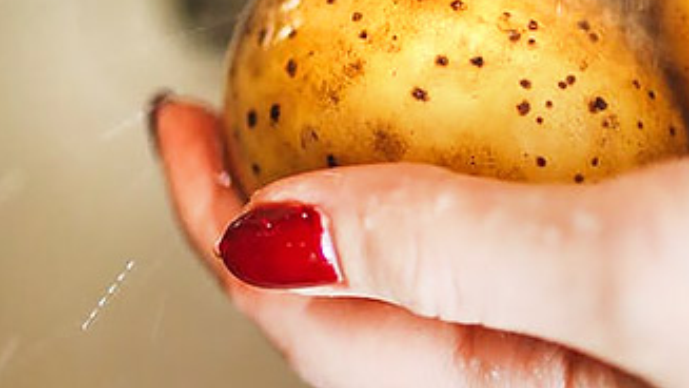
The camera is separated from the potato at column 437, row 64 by 30.4 centimeters.
